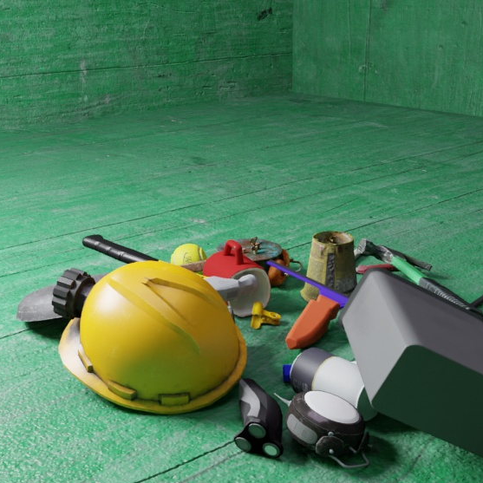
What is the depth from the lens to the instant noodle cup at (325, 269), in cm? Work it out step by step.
Opposite edges: (316, 233), (316, 298)
True size parallel to the image plane ~ 10.9 cm
Size in pixels = 298 - 233 = 65 px
Focal length ~ 800 px
Depth = focal length * true size / size in pixels = 800 * 10.9 / 65 = 134.2 cm
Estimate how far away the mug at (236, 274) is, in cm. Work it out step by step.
Opposite edges: (219, 250), (262, 308)
True size parallel to the image plane ~ 11.6 cm
Size in pixels = sqrt((262 - 219)**2 + (308 - 250)**2) = 72 px
Depth = focal length * true size / size in pixels = 800 * 11.6 / 72 = 128.9 cm
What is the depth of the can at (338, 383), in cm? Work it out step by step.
Opposite edges: (282, 373), (376, 412)
True size parallel to the image plane ~ 12.7 cm
Size in pixels = sqrt((376 - 282)**2 + (412 - 373)**2) = 102 px
Depth = focal length * true size / size in pixels = 800 * 12.7 / 102 = 99.6 cm
